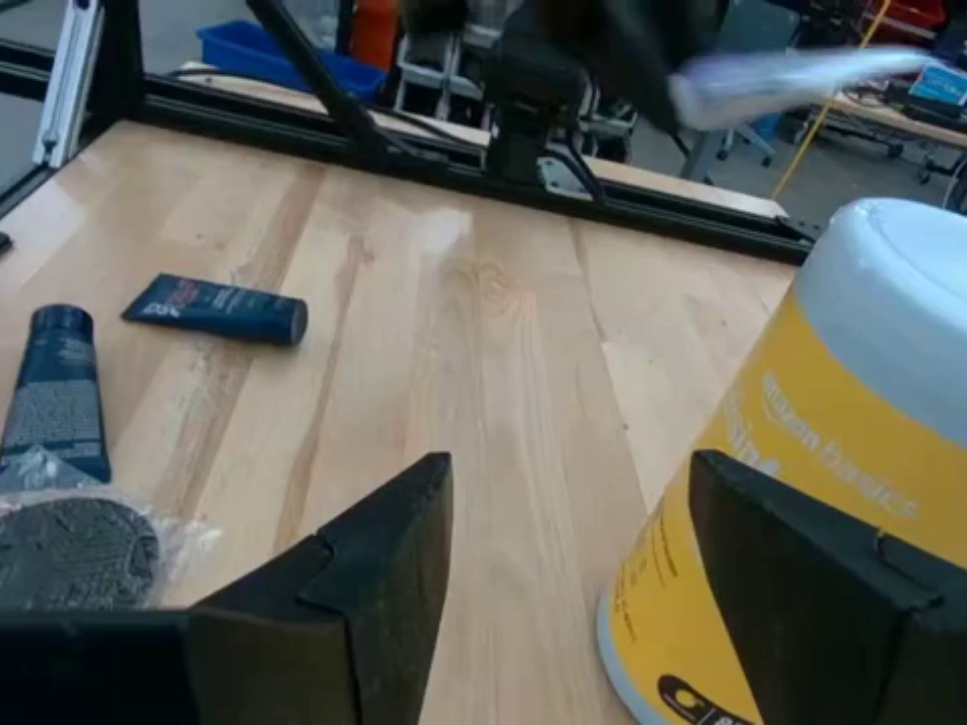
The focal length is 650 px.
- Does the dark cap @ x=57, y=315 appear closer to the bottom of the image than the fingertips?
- no
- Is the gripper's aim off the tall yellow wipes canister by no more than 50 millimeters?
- no
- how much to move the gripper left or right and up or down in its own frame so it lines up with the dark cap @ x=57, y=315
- 245 millimeters to the left / 38 millimeters down
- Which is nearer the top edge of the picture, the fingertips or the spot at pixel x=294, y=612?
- the fingertips
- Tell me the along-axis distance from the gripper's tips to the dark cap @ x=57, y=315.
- approx. 227 millimeters
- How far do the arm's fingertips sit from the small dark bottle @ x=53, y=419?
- approx. 293 millimeters
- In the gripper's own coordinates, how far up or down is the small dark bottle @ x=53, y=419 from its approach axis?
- 74 millimeters down
